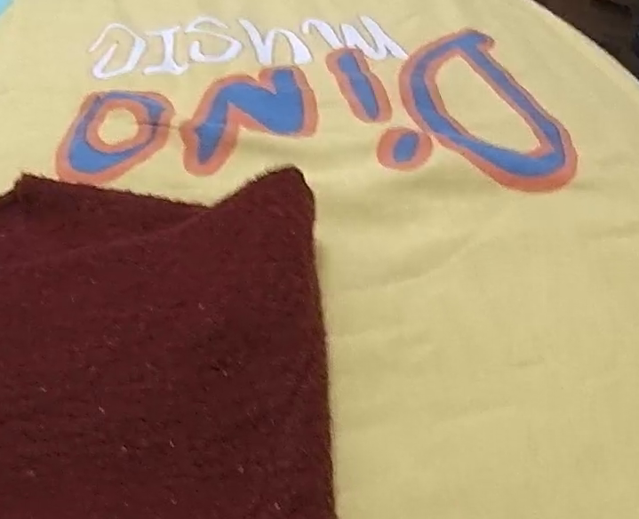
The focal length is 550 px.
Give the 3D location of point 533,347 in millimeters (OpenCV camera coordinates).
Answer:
(103, 38, 249)

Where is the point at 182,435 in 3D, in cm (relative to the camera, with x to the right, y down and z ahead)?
(-5.0, 6.4, 19.1)

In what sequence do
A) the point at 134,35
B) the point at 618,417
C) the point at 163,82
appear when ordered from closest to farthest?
the point at 618,417, the point at 163,82, the point at 134,35

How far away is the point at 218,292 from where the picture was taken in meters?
0.224

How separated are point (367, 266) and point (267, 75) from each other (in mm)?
203

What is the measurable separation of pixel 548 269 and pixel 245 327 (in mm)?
171

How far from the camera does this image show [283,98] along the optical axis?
1.240ft

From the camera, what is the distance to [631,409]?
23.0 cm

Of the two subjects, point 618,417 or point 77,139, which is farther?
point 77,139

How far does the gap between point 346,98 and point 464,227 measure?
14.1cm

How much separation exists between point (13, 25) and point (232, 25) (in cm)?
26.8

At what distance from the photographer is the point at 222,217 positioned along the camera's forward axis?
0.247 m

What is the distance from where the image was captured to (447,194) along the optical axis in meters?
0.312

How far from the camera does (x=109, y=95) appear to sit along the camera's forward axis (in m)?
0.382

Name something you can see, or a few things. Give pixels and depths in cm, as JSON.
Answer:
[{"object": "dark red knitted sweater", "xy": [102, 395], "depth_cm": 19.8}, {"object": "yellow bedspread", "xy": [571, 351], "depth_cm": 24.9}]

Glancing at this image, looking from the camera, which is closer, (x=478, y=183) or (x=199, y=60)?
(x=478, y=183)

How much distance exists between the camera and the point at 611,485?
20.3cm

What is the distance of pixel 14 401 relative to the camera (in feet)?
0.637
